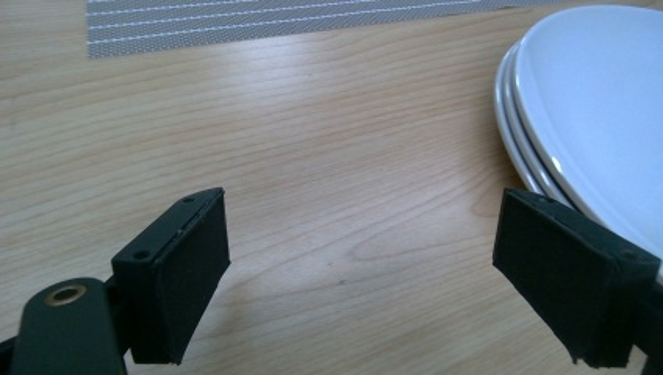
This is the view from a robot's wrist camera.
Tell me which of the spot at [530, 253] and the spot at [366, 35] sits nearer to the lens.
spot at [530, 253]
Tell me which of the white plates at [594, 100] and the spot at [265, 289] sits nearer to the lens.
spot at [265, 289]
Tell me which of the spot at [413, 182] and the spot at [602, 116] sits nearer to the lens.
spot at [413, 182]
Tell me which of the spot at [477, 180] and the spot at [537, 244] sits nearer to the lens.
spot at [537, 244]
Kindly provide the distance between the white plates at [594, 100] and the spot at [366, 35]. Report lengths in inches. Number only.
5.2
